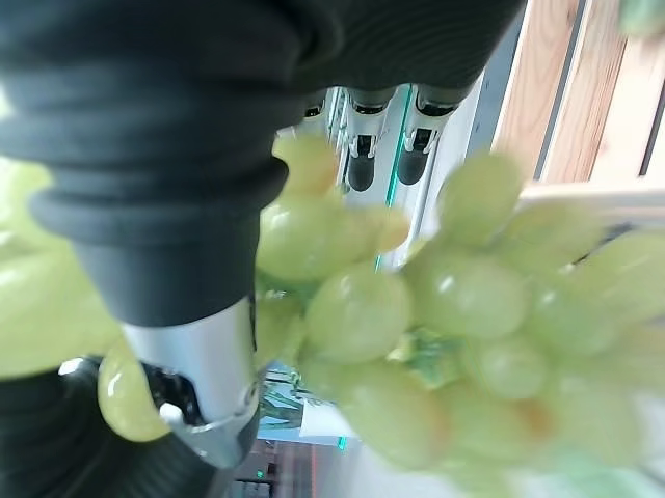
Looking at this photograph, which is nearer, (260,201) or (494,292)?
(260,201)

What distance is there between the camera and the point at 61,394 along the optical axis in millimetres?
100

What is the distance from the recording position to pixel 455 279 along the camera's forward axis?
92mm

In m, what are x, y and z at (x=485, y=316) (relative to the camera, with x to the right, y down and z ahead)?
(0.047, 0.014, 0.091)

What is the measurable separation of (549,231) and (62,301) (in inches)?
5.18

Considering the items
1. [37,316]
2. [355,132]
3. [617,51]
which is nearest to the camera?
[37,316]

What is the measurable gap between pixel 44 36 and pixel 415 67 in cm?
7.0

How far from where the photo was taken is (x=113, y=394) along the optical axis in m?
0.09

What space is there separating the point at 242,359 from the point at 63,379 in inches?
2.68

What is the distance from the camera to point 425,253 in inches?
3.89

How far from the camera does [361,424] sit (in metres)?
0.09

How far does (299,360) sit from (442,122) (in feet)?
0.44

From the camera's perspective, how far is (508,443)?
9.3cm

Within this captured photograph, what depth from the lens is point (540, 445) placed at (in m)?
0.10

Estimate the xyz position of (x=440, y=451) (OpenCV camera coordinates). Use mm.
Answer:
(33, 50, 87)

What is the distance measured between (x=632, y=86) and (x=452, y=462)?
1.345 ft

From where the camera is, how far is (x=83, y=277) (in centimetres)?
8.1

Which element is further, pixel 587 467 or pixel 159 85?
pixel 587 467

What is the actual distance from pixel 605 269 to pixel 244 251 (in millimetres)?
99

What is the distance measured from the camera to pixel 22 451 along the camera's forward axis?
0.302ft

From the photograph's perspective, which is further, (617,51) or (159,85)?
(617,51)

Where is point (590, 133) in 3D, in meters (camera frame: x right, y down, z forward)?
(0.282, -0.136, 0.337)

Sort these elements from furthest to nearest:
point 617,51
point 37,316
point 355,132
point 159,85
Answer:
point 617,51 > point 355,132 > point 37,316 > point 159,85
